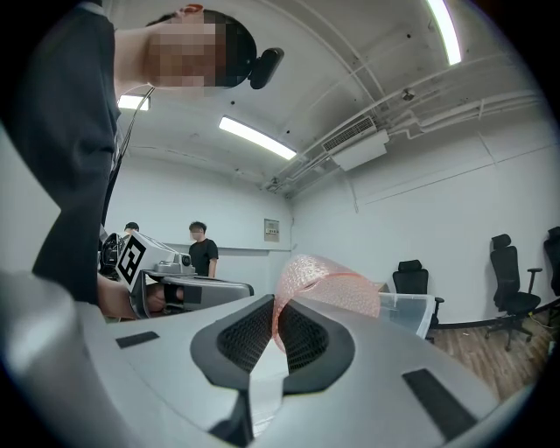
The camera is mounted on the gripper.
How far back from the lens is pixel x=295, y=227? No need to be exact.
~367 centimetres
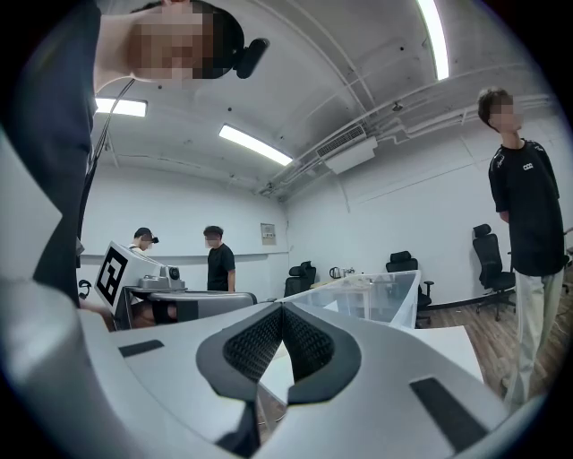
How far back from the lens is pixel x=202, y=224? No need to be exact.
~243 centimetres
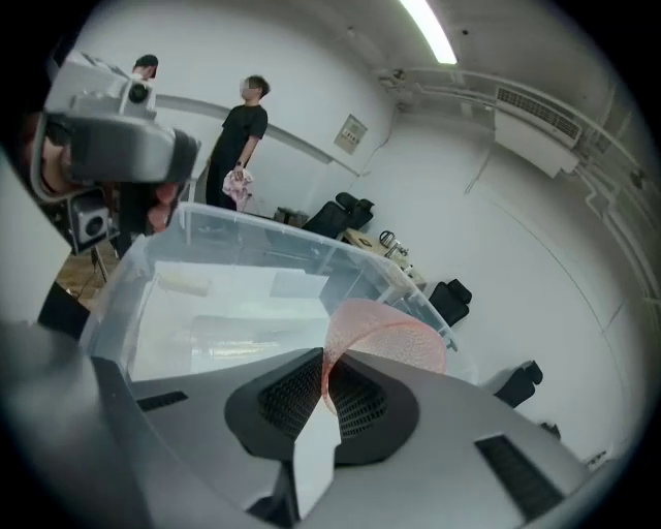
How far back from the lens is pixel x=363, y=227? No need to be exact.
~285 centimetres
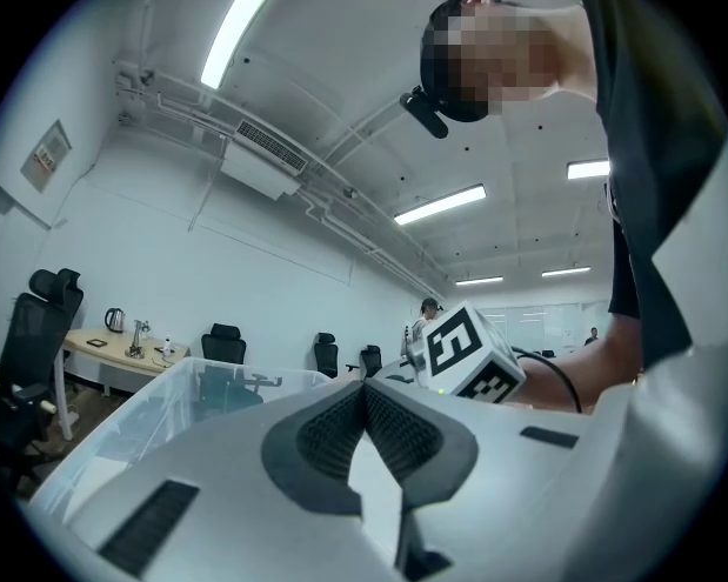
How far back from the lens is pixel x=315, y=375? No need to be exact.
~60 centimetres
